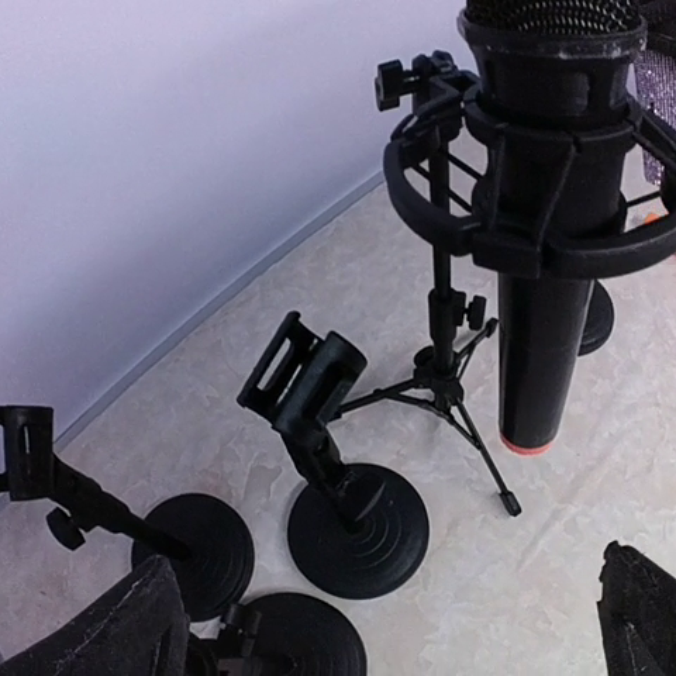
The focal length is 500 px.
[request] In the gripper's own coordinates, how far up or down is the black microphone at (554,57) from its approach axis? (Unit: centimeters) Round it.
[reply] up 10
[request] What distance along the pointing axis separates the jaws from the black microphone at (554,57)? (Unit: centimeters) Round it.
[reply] 5
